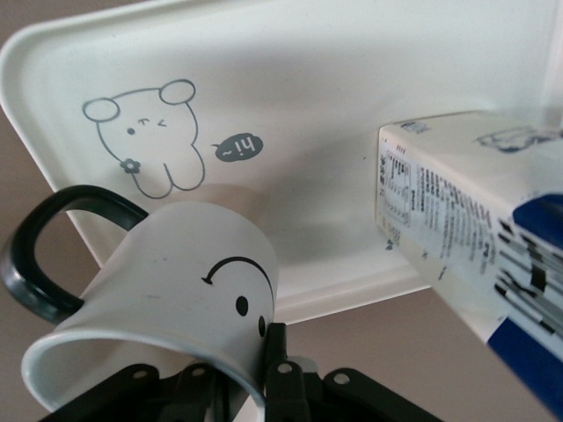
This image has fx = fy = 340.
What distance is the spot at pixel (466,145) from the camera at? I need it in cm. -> 15.3 cm.
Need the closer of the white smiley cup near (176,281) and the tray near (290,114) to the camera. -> The white smiley cup.
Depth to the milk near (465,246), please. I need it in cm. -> 15.6 cm.
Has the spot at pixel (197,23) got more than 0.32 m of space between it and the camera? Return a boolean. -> False
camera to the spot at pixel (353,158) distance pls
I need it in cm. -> 21.5 cm.
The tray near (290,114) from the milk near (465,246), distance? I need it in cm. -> 11.4 cm.
